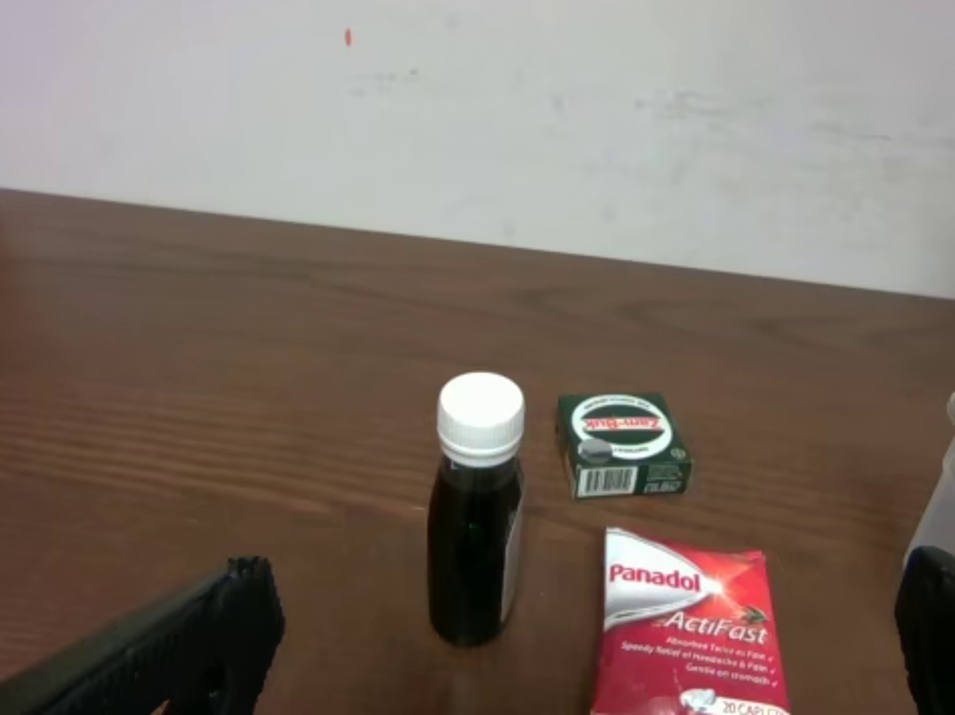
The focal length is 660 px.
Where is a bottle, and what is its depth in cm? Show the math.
Pixel: (476, 502)
Edge pixels: (431, 506), (521, 512)
Apparent span = √((521 - 431)² + (512 - 506)²) = 90 px
True span ≈ 3.3 cm
Distance = focal length · true span / apparent span = 660 · 3.3 / 90 = 24.2 cm
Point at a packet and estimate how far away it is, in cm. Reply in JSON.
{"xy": [692, 661], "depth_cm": 23.4}
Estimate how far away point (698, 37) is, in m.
0.507
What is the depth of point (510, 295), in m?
0.537
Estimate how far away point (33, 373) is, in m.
0.388
